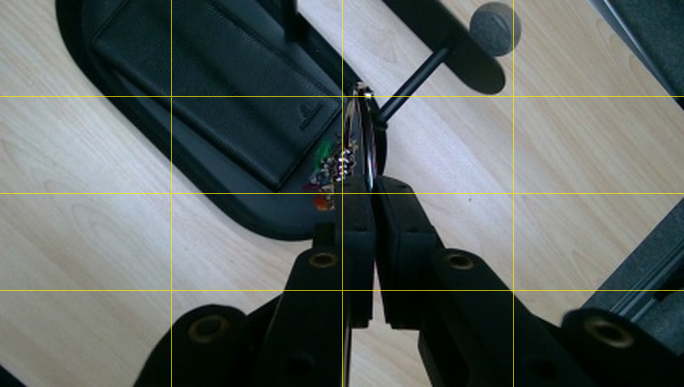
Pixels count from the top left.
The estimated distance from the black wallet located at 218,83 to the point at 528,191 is 29.6cm.
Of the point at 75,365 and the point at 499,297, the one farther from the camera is the point at 75,365.
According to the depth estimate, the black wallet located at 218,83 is 28.5cm from the camera.
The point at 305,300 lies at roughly 6.1cm from the camera.
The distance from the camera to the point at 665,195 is 34.8cm.
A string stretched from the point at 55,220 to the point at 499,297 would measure 35.6cm.
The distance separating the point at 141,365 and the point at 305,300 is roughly 32.7cm.
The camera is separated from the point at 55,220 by 29.4cm.
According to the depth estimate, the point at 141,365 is 30.6cm from the camera.
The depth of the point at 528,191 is 33.4cm.
